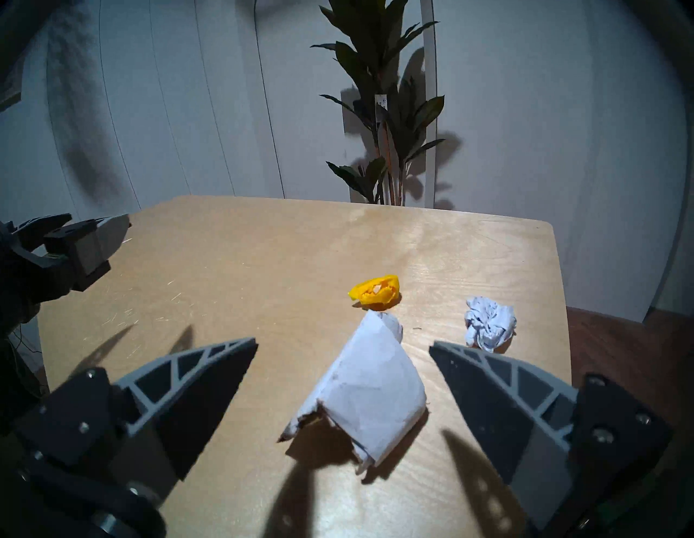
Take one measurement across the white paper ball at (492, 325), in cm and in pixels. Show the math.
Actual size ≈ 4.0 cm
Opposite edges: (465, 321), (515, 329)
Apparent size = √((515 - 465)² + (329 - 321)²) = 51 px
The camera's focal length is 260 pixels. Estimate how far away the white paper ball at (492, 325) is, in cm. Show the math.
Distance = focal length · actual size / apparent size = 260 · 4.0 / 51 = 20.4 cm
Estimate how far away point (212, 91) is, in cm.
187.6
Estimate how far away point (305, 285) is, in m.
0.318
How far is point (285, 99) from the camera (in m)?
1.818
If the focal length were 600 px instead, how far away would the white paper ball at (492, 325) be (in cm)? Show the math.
Distance = focal length · actual size / apparent size = 600 · 4.0 / 51 = 47.1 cm
